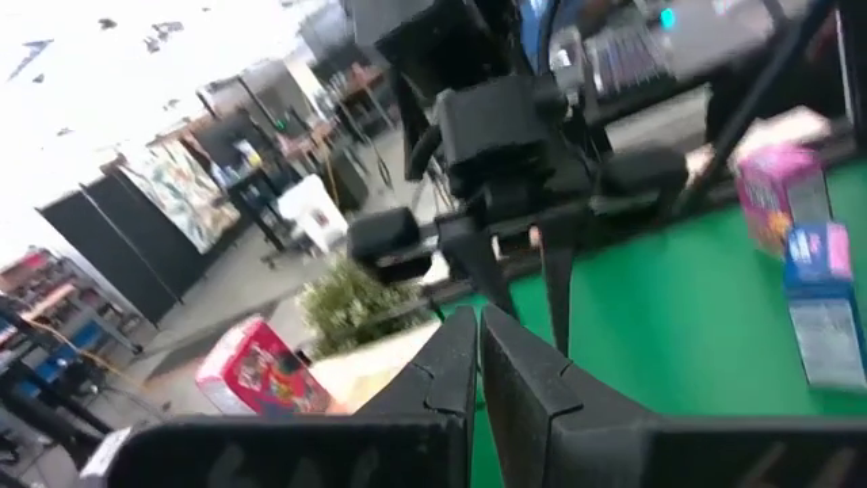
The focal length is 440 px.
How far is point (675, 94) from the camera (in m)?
0.907
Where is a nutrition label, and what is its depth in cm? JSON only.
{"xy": [822, 320], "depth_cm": 33.1}
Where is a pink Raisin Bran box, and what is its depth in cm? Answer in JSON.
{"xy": [778, 174], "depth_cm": 42.9}
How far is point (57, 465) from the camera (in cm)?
281.6
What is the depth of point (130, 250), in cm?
420.3
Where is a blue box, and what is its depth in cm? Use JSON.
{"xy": [820, 282], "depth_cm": 31.8}
